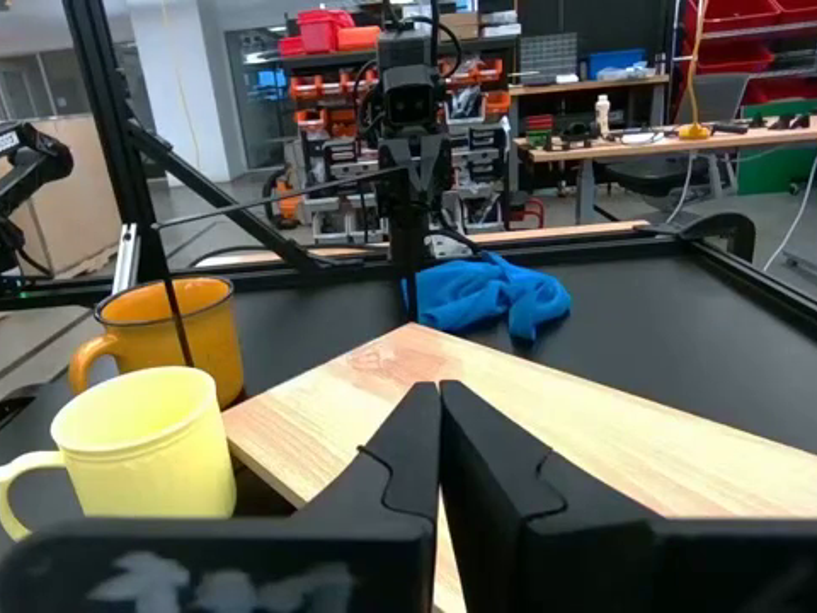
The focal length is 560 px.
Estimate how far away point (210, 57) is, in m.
4.409
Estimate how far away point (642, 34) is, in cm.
363.8
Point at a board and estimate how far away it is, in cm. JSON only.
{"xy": [688, 465], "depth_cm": 27.6}
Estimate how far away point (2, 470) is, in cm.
27.1
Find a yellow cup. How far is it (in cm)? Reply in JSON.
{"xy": [172, 441], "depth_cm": 27.4}
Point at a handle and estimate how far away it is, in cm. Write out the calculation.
Location: (97, 348)
Endpoints: (70, 386), (105, 333)
Apparent size = √((105 - 70)² + (386 - 333)²) = 64 px
True size ≈ 4.4 cm
Distance = focal length × true size / apparent size = 560 × 4.4 / 64 = 38.5 cm
